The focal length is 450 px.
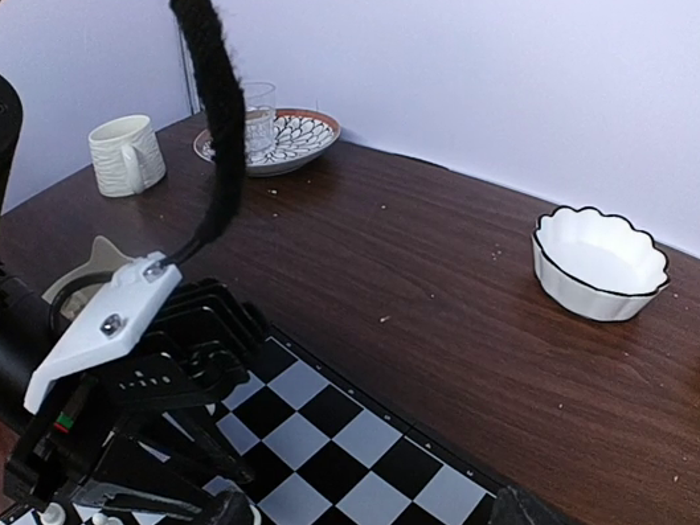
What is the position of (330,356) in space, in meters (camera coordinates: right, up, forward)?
(-0.015, -0.072, 0.341)

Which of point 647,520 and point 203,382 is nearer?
point 203,382

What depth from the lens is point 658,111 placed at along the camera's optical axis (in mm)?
408

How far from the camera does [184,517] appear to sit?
0.611 ft

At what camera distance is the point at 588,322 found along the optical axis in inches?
14.15

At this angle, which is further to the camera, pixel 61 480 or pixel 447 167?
pixel 447 167

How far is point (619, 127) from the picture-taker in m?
0.45

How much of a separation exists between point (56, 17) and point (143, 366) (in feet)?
2.44

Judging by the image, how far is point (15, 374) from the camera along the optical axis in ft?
0.45

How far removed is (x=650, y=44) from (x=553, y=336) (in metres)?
0.34

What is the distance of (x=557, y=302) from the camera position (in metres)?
0.38

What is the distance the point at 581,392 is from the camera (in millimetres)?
302

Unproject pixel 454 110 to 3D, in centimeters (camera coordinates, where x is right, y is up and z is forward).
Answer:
(13.9, 20.5, 56.9)

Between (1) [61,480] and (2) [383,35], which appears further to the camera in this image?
(2) [383,35]

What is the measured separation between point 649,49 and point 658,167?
140 mm

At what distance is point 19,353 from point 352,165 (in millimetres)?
508

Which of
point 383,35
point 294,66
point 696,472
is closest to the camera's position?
point 696,472

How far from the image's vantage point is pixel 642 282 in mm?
373

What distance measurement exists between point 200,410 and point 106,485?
5.9cm

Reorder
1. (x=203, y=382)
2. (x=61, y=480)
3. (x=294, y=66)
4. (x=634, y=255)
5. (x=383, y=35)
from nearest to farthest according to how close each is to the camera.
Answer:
(x=203, y=382) < (x=61, y=480) < (x=634, y=255) < (x=383, y=35) < (x=294, y=66)

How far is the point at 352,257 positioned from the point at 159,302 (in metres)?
0.33

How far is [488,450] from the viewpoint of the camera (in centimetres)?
27.1

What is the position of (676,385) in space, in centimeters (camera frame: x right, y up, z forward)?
(27.2, -10.1, 29.5)
